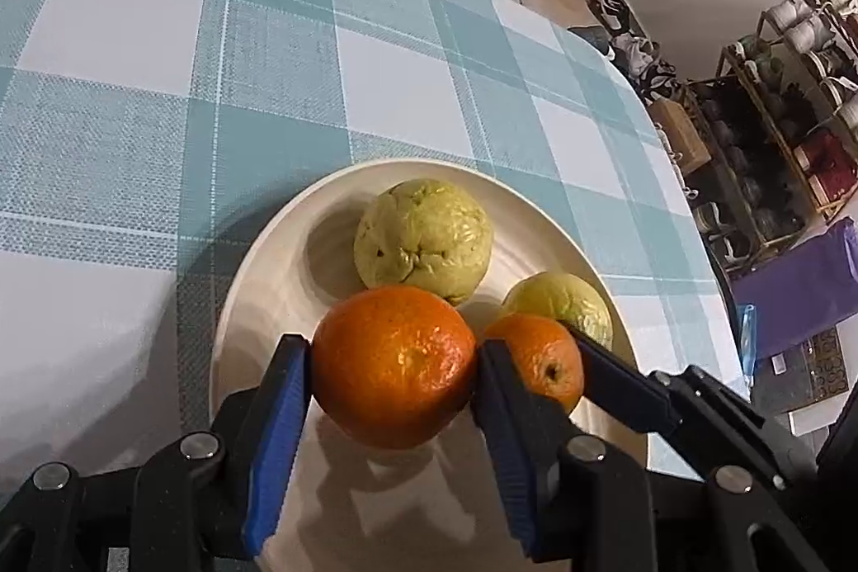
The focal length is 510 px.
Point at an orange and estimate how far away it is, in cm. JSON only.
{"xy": [390, 351], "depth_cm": 10.8}
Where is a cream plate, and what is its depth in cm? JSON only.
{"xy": [395, 552], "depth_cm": 14.6}
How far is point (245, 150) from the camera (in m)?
0.195
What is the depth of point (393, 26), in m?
0.290
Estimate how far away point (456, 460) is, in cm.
17.6
